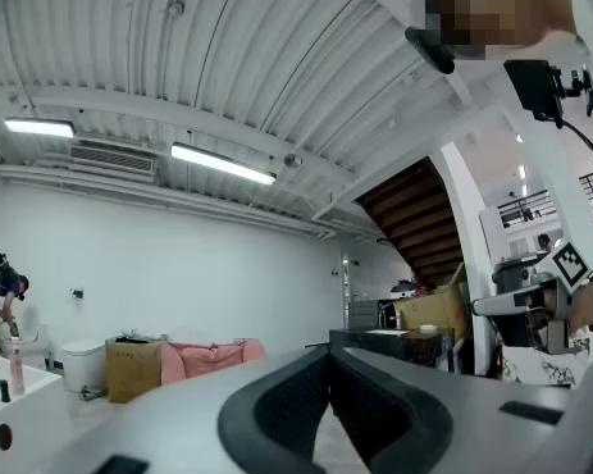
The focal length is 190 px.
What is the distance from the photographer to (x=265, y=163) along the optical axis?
2477 millimetres

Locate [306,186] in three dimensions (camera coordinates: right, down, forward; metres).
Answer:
(0.149, -0.780, 2.944)

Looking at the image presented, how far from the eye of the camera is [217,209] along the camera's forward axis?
283.8cm

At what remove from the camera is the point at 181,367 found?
2.793 ft

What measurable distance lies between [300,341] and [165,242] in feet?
8.689

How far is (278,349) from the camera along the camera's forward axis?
2.844 metres

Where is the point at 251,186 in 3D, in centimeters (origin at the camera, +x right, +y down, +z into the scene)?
(-69.1, -77.5, 294.5)

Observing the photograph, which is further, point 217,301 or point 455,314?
point 217,301

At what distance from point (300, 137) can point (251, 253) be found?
196.0 cm

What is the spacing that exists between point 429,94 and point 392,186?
1236 mm

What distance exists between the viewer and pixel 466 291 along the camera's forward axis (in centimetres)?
143.7

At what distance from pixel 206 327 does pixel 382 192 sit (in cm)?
316.0

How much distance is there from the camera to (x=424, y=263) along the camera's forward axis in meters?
3.008

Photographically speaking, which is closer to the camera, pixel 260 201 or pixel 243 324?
pixel 243 324

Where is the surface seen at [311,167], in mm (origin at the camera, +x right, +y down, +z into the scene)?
(170, -831, 2240)

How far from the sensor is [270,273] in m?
3.268

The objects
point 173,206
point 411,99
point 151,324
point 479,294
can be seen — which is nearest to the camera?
point 479,294

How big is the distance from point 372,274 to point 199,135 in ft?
14.467

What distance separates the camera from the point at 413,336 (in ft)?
3.419

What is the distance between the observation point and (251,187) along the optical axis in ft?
9.775

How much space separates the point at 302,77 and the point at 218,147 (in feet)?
4.184

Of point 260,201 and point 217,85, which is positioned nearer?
point 217,85

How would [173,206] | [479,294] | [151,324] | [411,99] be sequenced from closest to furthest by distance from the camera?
[479,294]
[411,99]
[151,324]
[173,206]
